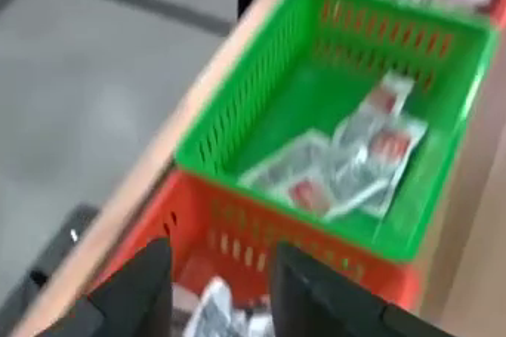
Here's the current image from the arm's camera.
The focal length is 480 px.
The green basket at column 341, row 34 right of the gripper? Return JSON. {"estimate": true}
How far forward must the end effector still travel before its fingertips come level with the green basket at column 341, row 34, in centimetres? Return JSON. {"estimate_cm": 21.1}
